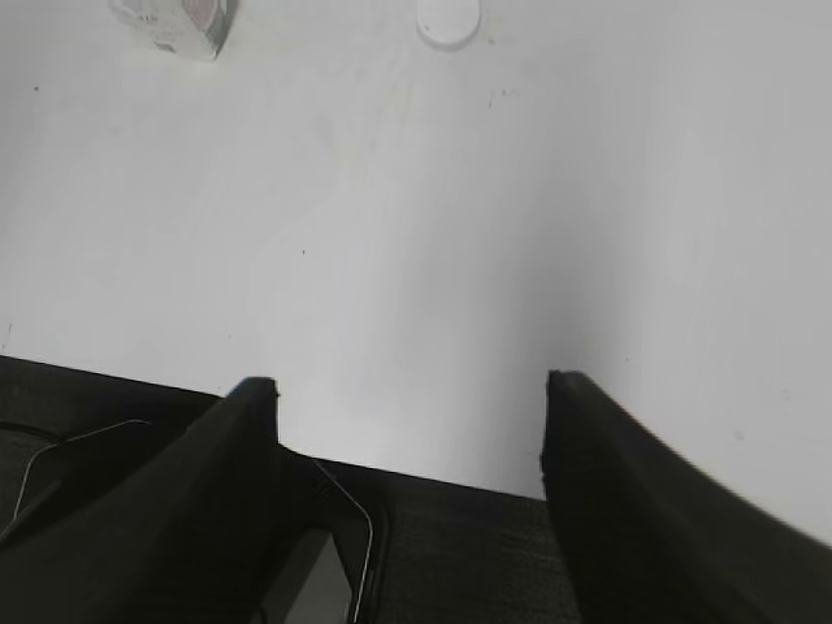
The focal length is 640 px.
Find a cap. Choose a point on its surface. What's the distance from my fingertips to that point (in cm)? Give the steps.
Where the fingertips would meet: at (412, 422), depth ≈ 12.1 cm
Cap: at (449, 21), depth ≈ 39.1 cm
Forward = object depth - fingertip depth = 39.1 - 12.1 = 27.0 cm
Right of the fingertips ≈ 2.0 cm
Down from the fingertips ≈ -18.8 cm
Straight-line distance = sqrt(forward^2 + right^2 + down^2) = sqrt(27.0^2 + 2.0^2 + (-18.8)^2) = 33.0 cm
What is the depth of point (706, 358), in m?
0.370
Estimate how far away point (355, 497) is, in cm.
96.8
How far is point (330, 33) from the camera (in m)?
0.395
